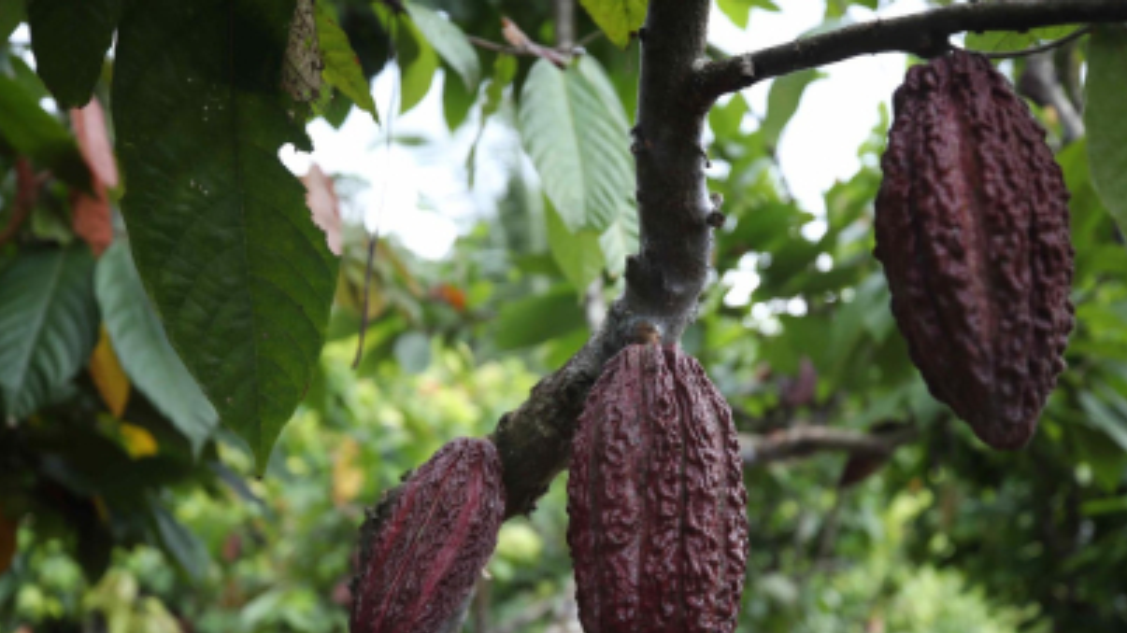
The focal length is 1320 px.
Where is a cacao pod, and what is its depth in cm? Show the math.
Pixel: (977, 245)
Edge pixels: (948, 57), (1005, 446)
Span in pixels = sqrt((1005 - 948)^2 + (446 - 57)^2) = 393 px
True span ≈ 17.8 cm
Distance = focal length * true span / span in pixels = 1320 * 17.8 / 393 = 59.8 cm
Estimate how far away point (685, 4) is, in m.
0.67
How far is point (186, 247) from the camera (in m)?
0.68
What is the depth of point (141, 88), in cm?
66.9
